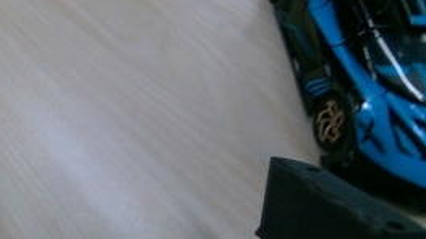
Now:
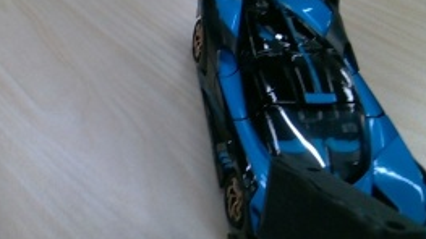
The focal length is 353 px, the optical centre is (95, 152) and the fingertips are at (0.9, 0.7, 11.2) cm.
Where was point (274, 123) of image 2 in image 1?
[370, 50]
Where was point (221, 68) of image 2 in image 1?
[309, 0]
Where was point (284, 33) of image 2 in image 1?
out of view
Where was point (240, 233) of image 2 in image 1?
[336, 153]
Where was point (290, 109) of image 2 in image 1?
[392, 33]
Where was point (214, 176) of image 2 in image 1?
[300, 105]
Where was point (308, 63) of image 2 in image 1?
out of view
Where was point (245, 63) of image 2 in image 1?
out of view
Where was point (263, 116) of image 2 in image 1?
[362, 40]
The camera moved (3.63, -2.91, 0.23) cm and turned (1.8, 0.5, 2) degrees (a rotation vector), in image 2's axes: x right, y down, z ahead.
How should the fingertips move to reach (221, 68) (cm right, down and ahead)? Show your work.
In image 1: (309, 0)
Lens distortion: small
With the camera's turn undone = (309, 0) rotated by (-1.8, -0.5, -2) degrees = (297, 7)
Disparity in x = 297 - 221 = 76 px
Pixels from centre = 297 - 95 = 202 px
Depth = (focal length * move right - pixels from centre * move ahead) / disparity = (353 * 3.63 - 202 * 0.23) / 76 = (1281.39 - 46.46) / 76 = 1234.93 / 76 = 16.2 cm
Right of the camera = (x - centre x) * depth / focal length = (221 - 95) * 16.2 / 353 = 5.8 cm
Down from the camera = (y - centre y) * depth / focal length = (68 - 152) * 16.2 / 353 = -3.9 cm
Offset = (right, down, depth) - fingertips = (5.8, -3.9, 16.2) - (0.9, 0.7, 11.2) = (4.9, -4.6, 5.0) cm
Is that point where the fingertips would close? no
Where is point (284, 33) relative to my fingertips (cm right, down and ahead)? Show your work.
In image 1: out of view, so can't triangulate
Estimated depth ≈ 15.4 cm
Right of the camera = (x - centre x) * depth / focal length = (284 - 95) * 15.4 / 353 = 8.2 cm
Down from the camera = (y - centre y) * depth / focal length = (33 - 152) * 15.4 / 353 = -5.2 cm
Offset = (right, down, depth) - fingertips = (8.2, -5.2, 15.4) - (0.9, 0.7, 11.2) = (7.3, -5.9, 4.2) cm
Is that point where the fingertips would close? no
